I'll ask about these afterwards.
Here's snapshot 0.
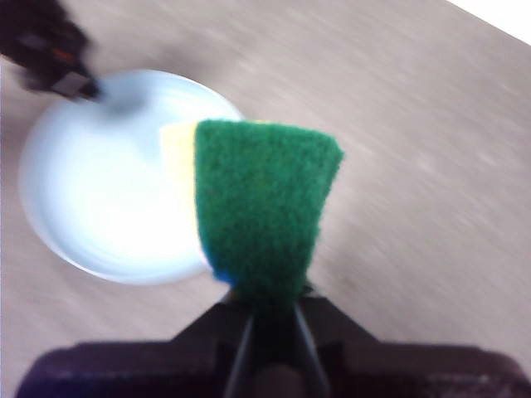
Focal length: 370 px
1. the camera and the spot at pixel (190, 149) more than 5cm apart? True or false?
true
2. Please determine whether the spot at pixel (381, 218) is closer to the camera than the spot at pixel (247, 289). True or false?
false
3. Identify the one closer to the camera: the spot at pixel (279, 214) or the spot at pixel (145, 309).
the spot at pixel (279, 214)
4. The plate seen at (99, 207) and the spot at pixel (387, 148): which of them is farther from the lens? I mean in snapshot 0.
the spot at pixel (387, 148)
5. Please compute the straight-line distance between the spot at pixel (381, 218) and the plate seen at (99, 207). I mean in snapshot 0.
approximately 28.3cm
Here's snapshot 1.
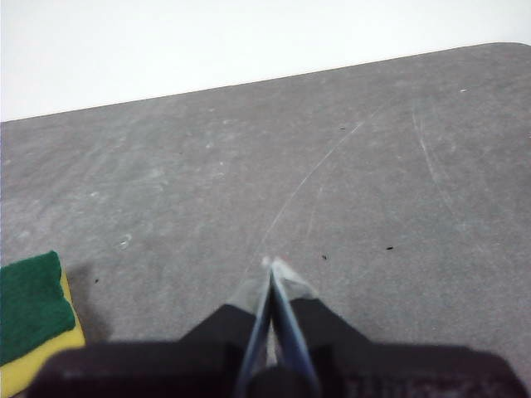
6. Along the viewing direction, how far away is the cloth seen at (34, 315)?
approximately 25.6cm
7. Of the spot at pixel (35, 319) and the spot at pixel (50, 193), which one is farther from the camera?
the spot at pixel (50, 193)
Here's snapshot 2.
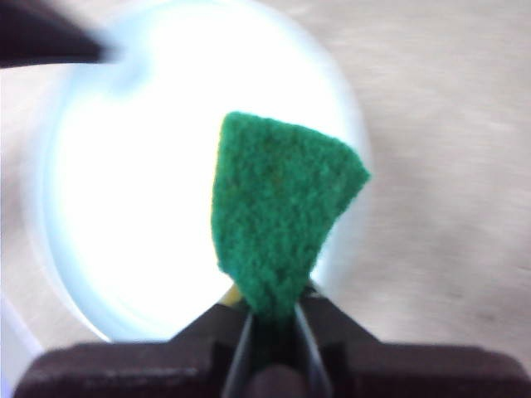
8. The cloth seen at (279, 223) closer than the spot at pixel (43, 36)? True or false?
true
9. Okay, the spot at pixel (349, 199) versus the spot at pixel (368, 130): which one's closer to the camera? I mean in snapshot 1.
the spot at pixel (349, 199)
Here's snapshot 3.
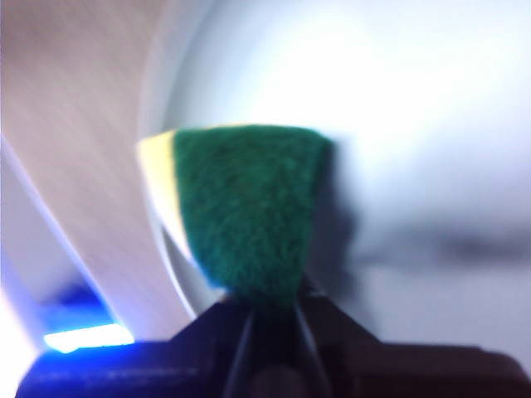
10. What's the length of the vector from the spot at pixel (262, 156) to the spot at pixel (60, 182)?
approximately 17.8cm
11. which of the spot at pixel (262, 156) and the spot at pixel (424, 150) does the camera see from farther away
the spot at pixel (424, 150)
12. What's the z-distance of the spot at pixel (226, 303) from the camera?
approximately 9.7cm
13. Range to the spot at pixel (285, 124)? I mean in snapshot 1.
approximately 54.7cm
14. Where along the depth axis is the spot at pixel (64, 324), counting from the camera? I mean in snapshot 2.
approximately 31.9cm
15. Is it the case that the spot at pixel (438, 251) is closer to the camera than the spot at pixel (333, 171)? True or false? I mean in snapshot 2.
false
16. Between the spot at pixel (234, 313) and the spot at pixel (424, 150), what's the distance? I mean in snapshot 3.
approximately 12.8cm
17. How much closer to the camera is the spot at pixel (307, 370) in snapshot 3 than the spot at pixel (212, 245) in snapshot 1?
25.9cm
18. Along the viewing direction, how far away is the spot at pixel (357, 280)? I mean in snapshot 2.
approximately 29.7cm
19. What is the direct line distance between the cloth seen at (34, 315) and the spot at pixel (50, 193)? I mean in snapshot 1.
approximately 26.8cm
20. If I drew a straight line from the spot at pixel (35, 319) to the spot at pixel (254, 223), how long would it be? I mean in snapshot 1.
approximately 18.7cm
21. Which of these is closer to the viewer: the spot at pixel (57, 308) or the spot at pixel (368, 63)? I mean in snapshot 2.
the spot at pixel (57, 308)
